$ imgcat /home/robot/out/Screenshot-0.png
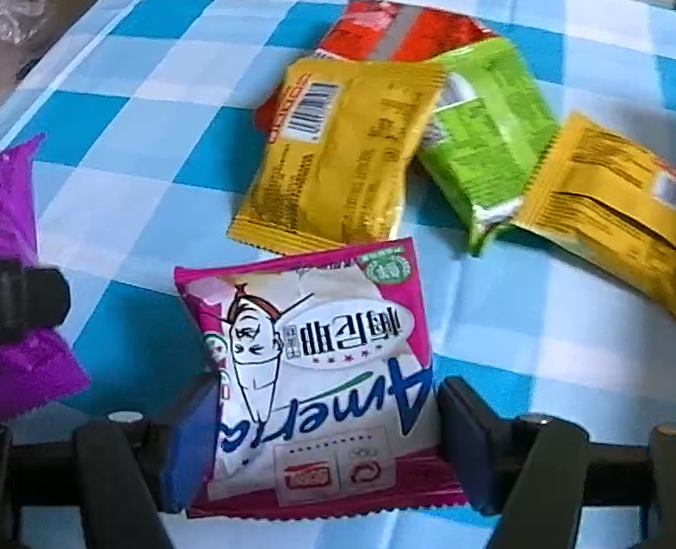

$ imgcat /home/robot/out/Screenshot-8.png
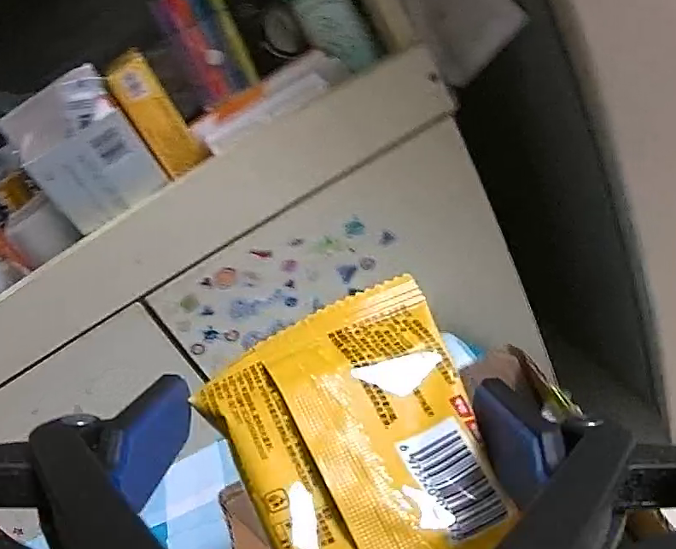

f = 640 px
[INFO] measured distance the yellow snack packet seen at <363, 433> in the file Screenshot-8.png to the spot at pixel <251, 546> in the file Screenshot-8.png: 24.7 cm
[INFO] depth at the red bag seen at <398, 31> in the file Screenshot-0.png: 28.4 cm
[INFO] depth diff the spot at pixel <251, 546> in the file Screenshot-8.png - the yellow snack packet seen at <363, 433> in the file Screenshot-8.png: 20.8 cm
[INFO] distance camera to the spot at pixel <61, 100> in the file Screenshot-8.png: 35.1 cm
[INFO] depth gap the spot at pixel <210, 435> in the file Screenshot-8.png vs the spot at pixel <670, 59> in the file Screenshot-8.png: 14.7 cm
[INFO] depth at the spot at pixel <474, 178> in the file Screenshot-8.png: 48.1 cm
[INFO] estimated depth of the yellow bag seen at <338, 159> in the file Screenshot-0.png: 23.5 cm
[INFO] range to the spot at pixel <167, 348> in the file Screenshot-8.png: 47.1 cm
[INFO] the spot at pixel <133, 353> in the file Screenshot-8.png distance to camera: 46.4 cm
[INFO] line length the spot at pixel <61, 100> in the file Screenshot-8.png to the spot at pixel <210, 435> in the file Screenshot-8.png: 29.4 cm
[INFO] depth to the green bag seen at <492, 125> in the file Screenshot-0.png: 24.5 cm
